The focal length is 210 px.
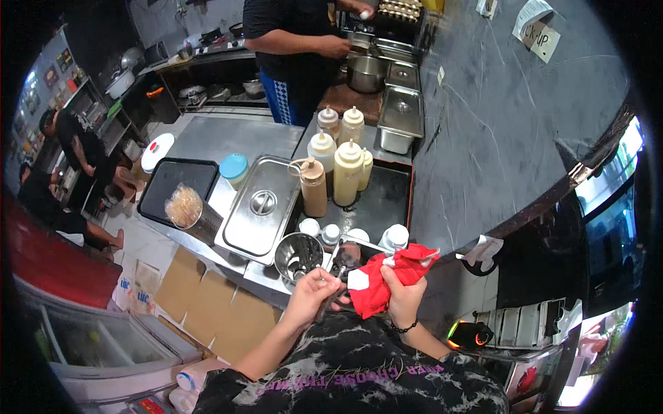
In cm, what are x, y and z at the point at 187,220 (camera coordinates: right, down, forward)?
(-40.6, 6.4, 51.2)

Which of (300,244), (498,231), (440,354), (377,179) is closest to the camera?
(498,231)

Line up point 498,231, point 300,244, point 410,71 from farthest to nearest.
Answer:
1. point 410,71
2. point 300,244
3. point 498,231

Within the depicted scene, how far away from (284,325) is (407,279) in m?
0.211

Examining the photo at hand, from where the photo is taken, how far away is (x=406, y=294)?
0.981 feet

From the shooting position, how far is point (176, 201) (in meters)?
0.486

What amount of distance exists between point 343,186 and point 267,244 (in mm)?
269

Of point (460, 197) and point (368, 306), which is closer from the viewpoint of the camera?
point (368, 306)

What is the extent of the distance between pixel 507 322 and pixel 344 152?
1405mm

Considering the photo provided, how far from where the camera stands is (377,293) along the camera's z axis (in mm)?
324

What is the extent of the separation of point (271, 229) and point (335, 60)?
76.5 cm

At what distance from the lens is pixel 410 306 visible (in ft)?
0.988

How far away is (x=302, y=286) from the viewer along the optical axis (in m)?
0.327

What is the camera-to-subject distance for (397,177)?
773 mm

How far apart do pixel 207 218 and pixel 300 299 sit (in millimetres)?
401

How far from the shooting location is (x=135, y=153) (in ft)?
5.844

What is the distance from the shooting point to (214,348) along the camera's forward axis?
110.2 cm

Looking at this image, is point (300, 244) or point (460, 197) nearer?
point (460, 197)

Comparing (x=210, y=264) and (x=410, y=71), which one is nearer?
(x=410, y=71)

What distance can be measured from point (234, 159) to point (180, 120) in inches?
90.73

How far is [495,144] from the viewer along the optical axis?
0.851 feet

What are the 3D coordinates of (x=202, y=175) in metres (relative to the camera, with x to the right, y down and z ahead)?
(-0.525, -0.095, 0.775)

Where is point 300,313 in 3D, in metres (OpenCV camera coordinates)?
(-0.043, 0.179, 0.293)
